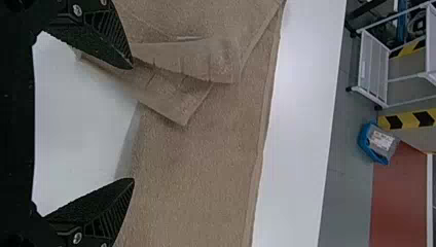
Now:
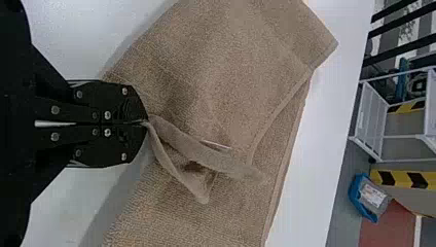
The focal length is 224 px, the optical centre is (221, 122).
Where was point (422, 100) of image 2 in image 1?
[423, 38]
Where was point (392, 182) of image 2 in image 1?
[399, 125]
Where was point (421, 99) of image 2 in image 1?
[422, 38]
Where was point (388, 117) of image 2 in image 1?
[390, 62]
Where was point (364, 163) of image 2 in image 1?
[371, 112]
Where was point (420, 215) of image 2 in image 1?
[430, 153]
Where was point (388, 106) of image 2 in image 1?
[389, 51]
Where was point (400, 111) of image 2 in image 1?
[402, 54]
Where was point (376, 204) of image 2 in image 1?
[386, 147]
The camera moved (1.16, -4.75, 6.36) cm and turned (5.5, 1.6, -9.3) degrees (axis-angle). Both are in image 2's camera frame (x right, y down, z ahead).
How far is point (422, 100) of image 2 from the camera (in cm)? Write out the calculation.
Match in image 1: (423, 38)
Lens distortion: small
With the camera's turn undone = (423, 38) rotated by (-5.5, -1.6, 9.3) degrees = (416, 95)
Disparity in x = 416 - 422 = -6 px, too small to triangulate
Depth: about 180.8 cm
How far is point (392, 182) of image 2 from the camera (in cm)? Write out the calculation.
Match in image 1: (399, 125)
Lens distortion: small
With the camera's turn undone = (399, 125) rotated by (-5.5, -1.6, 9.3) degrees = (387, 174)
Disparity in y = 174 - 182 = -8 px, too small to triangulate
Depth: about 172.0 cm
